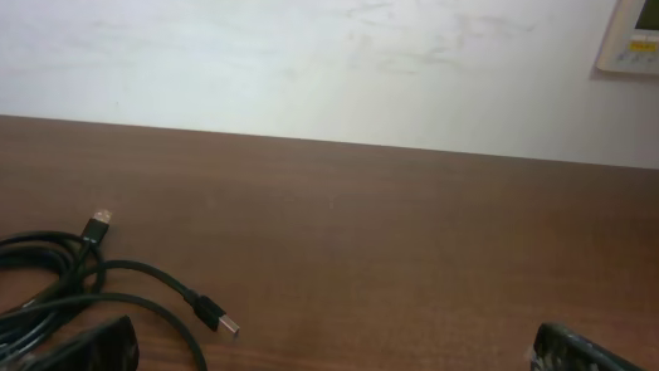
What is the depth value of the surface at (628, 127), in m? 0.583
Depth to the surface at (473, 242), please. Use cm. 42.3
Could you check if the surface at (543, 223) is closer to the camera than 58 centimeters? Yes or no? yes
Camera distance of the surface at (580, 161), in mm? 615
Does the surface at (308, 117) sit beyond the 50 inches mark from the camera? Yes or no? no
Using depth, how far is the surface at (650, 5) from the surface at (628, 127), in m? 0.166
